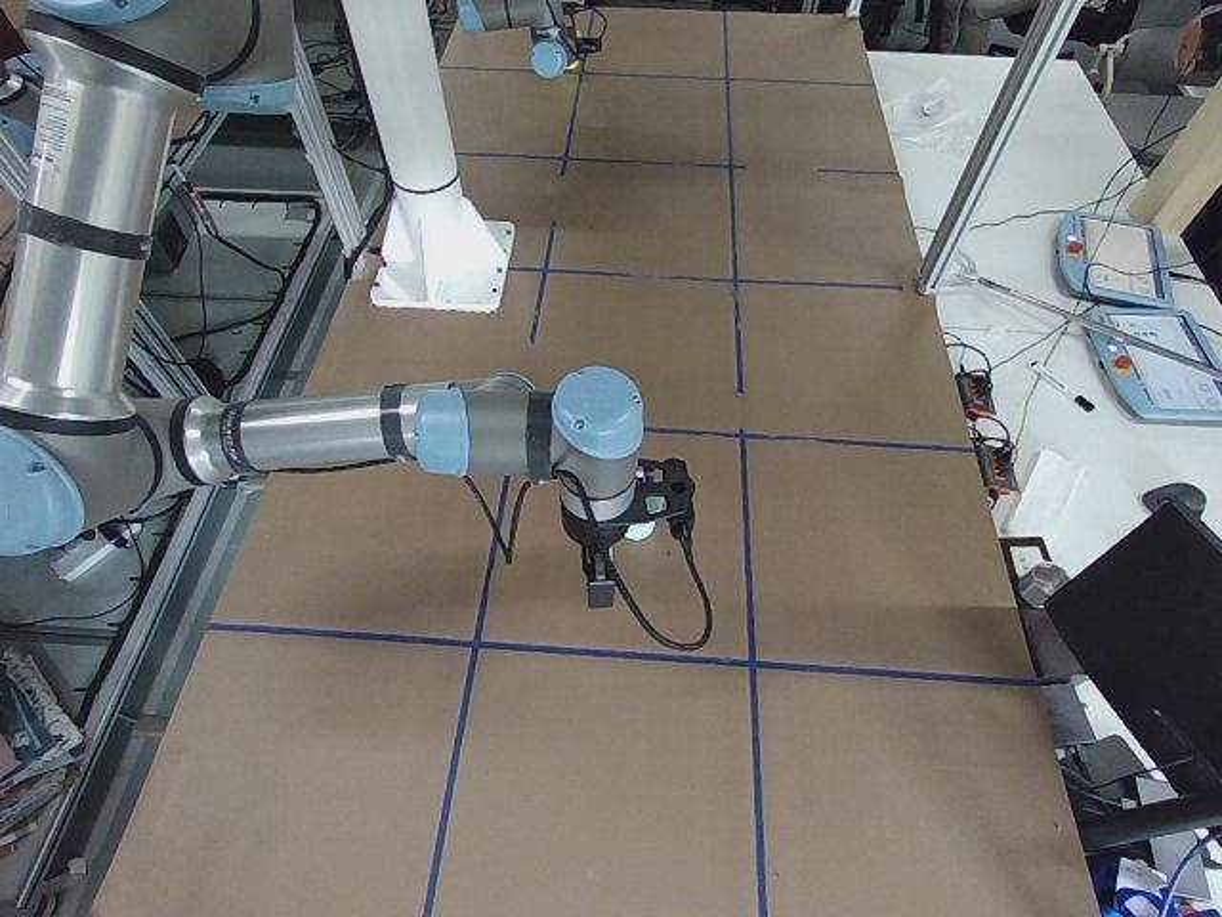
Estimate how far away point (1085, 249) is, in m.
1.63
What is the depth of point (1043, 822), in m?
0.89
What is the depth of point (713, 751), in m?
0.94
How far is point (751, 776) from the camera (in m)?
0.92
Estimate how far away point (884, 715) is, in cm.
96.8
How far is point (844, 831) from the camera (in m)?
0.89
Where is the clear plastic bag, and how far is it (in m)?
(927, 117), 1.960 m
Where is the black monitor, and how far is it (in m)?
(1148, 618), 0.822 m
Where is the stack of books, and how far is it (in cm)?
(39, 740), 152.2 cm
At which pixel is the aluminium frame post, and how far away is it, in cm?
(1049, 33), 101.6 cm
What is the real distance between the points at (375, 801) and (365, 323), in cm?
87.2
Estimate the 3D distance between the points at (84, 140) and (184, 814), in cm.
80.0
